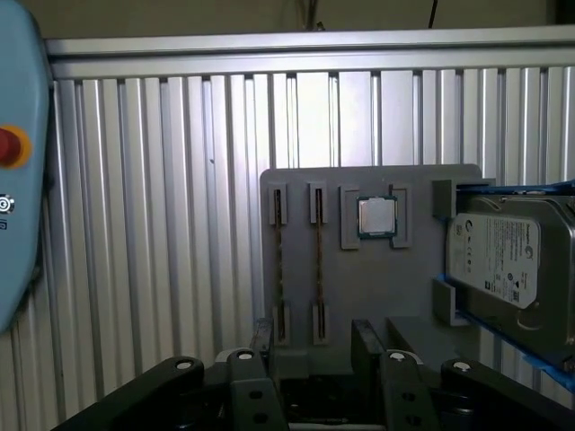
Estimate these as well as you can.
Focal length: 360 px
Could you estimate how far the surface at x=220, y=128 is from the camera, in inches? 13
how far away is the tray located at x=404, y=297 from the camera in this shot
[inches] 13
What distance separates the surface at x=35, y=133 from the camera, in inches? 12
